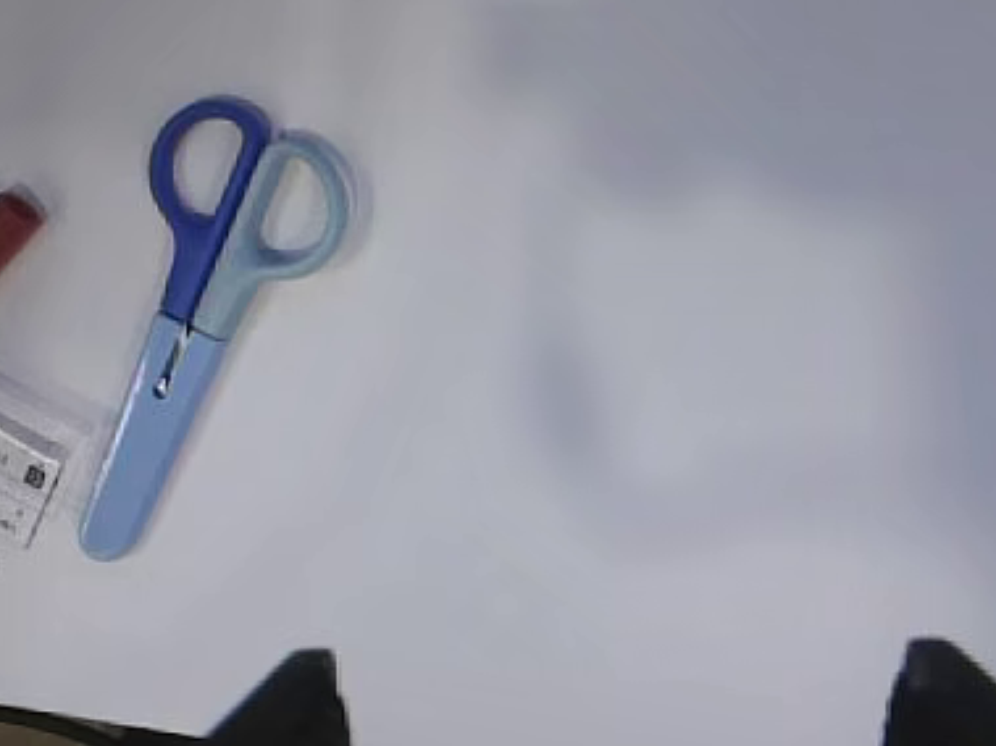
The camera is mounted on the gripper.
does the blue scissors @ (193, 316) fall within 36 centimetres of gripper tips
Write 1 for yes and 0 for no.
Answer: 1
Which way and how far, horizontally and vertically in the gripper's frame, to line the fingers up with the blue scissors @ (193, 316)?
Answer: 9.9 centimetres left, 3.8 centimetres down
